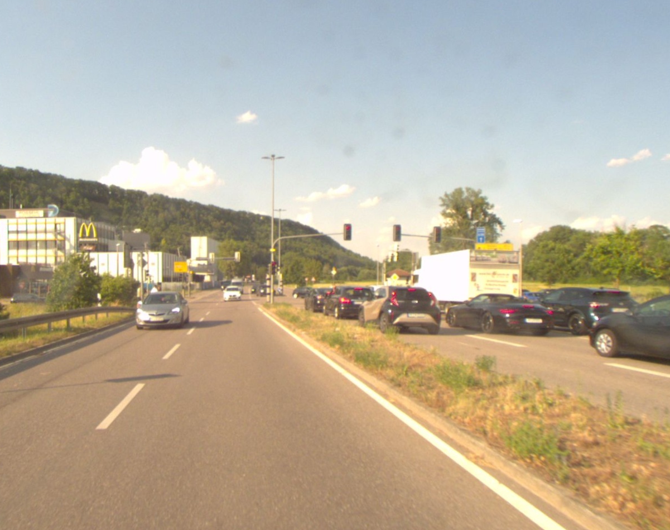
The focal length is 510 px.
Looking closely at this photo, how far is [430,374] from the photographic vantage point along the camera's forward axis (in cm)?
874

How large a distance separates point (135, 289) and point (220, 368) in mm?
33254

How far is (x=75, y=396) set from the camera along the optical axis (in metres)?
7.31

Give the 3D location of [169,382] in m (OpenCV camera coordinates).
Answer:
(-2.96, 2.06, 8.46)

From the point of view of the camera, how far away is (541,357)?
1264 centimetres

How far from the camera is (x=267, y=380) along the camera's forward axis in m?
8.80

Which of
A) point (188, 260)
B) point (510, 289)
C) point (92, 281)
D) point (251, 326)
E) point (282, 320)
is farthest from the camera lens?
point (188, 260)

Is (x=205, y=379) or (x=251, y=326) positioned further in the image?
(x=251, y=326)

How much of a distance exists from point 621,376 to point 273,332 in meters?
10.3

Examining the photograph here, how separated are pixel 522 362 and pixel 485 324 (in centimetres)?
636

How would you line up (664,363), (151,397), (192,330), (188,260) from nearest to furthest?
(151,397) → (664,363) → (192,330) → (188,260)

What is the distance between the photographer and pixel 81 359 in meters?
11.3

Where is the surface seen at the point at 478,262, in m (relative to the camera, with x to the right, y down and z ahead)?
(6.58, -0.03, 26.63)

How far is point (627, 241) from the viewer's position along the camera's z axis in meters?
61.1

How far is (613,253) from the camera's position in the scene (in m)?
62.0

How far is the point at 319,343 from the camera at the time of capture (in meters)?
12.7

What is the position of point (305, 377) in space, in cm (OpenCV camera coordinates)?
(-60, 199, 894)

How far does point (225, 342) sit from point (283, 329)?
12.3 feet

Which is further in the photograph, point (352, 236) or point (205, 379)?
point (352, 236)

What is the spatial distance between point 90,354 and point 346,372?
704cm

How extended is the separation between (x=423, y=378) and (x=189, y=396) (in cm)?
376

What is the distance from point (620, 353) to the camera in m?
11.8
